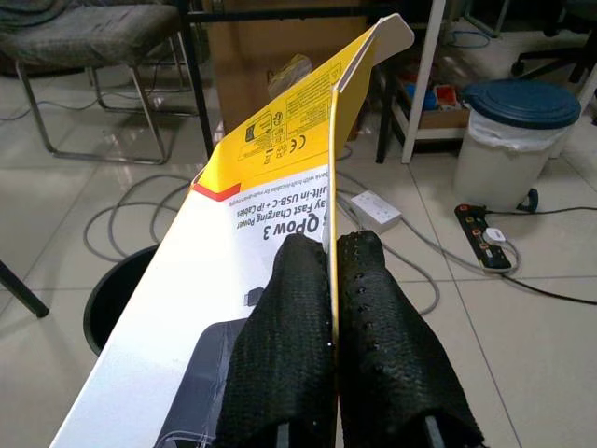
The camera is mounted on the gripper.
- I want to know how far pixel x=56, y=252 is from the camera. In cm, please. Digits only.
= 104.9
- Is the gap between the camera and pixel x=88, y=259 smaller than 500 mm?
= no
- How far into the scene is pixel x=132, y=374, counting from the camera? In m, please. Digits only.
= 0.112
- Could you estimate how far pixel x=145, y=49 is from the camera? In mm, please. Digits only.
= 1151
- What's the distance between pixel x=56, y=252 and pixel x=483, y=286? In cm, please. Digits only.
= 114.1
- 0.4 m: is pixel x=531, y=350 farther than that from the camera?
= yes
